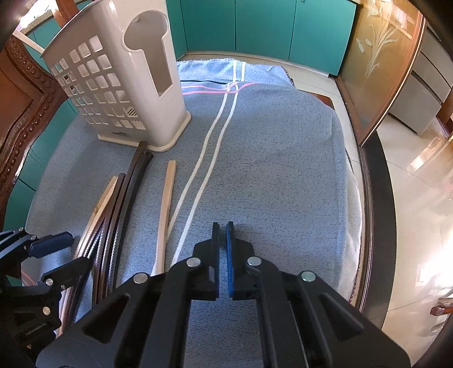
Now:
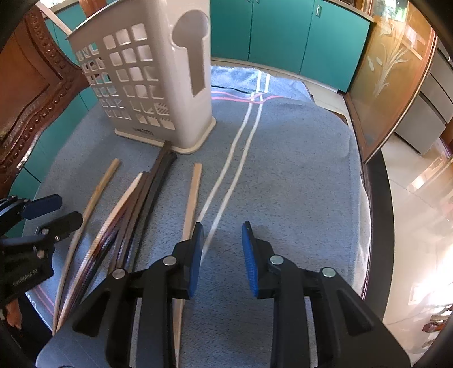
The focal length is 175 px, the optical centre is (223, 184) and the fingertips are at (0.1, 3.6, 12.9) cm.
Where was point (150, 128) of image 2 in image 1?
[125, 130]
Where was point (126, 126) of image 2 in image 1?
[106, 131]
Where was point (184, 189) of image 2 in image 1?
[160, 187]
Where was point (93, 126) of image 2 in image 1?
[78, 134]
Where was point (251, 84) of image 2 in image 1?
[228, 74]
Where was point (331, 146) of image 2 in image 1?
[312, 131]
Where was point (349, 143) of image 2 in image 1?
[332, 125]
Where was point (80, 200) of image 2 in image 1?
[72, 208]
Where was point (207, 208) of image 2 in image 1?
[181, 205]
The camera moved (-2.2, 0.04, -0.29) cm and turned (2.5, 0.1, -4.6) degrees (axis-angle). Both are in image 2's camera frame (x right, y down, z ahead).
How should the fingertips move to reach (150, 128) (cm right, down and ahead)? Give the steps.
In image 1: (125, 130)
Lens distortion: too large to triangulate
Depth by eye ≈ 15.4 cm
Right of the camera ≈ -7.2 cm
Down from the camera ≈ -5.5 cm
Offset = (right, down, depth) - fingertips = (-7.2, -5.5, 15.4) - (0.1, 3.6, 12.9) = (-7.3, -9.1, 2.5) cm
Between the fingers? no
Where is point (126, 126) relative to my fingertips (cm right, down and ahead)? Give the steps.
In image 1: (106, 131)
Lens distortion: too large to triangulate
Depth by eye ≈ 16.7 cm
Right of the camera ≈ -11.0 cm
Down from the camera ≈ -6.6 cm
Offset = (right, down, depth) - fingertips = (-11.0, -6.6, 16.7) - (0.1, 3.6, 12.9) = (-11.1, -10.2, 3.8) cm
Between the fingers? no
